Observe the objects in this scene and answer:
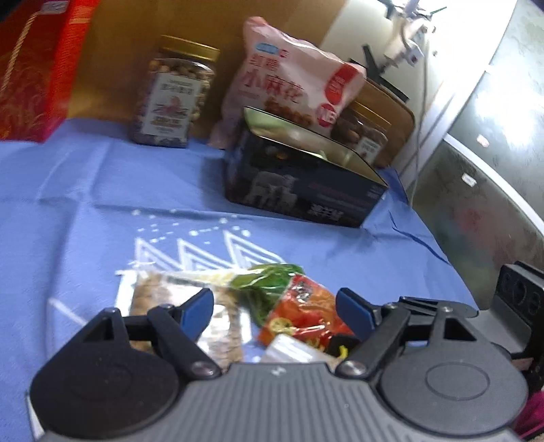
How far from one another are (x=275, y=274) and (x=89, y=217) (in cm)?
16.2

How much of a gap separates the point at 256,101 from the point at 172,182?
7.88 inches

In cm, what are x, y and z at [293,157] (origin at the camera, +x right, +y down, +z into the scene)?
(1.6, -8.1, 26.3)

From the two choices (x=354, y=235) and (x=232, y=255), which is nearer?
(x=232, y=255)

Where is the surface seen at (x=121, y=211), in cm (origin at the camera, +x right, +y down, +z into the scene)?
(-13.5, -1.8, 18.7)

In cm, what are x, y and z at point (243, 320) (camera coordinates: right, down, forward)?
(-2.5, 6.3, 17.2)

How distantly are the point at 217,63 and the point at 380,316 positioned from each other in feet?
1.397

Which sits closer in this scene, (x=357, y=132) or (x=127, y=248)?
(x=127, y=248)

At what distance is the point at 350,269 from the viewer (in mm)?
282

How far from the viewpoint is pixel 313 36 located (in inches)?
14.26

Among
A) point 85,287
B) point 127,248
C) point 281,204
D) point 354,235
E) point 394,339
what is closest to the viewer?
point 394,339

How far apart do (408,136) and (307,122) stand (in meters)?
0.414

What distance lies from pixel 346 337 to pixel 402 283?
193 millimetres

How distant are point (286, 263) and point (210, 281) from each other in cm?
8.0

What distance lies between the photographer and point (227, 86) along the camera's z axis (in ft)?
1.225

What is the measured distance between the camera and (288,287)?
0.194m

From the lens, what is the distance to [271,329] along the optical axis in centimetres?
16.6

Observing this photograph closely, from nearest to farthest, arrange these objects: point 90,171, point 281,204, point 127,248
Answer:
point 127,248 → point 90,171 → point 281,204

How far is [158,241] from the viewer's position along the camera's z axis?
189mm

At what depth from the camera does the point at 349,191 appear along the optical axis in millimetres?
311

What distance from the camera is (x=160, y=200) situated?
223 mm

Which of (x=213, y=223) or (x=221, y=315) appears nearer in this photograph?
(x=221, y=315)

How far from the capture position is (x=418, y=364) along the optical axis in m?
0.055
